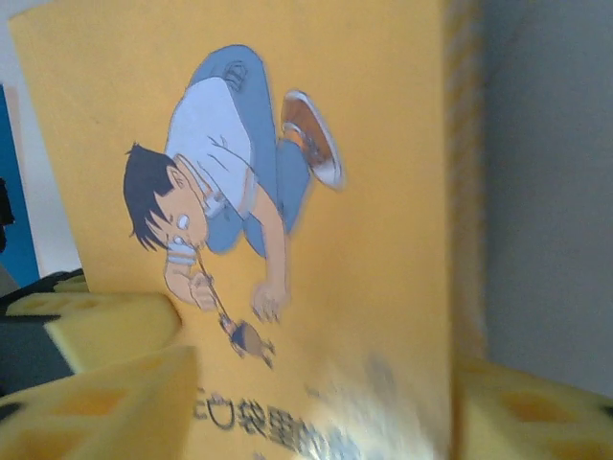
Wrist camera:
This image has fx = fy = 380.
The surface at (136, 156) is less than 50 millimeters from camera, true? no
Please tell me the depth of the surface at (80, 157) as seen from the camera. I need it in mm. 139 millimeters
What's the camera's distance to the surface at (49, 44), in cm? 13 centimeters
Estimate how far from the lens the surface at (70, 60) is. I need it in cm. 13 centimeters
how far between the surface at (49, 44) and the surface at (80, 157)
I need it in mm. 39 millimeters
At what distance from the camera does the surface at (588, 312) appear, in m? 0.11 meters
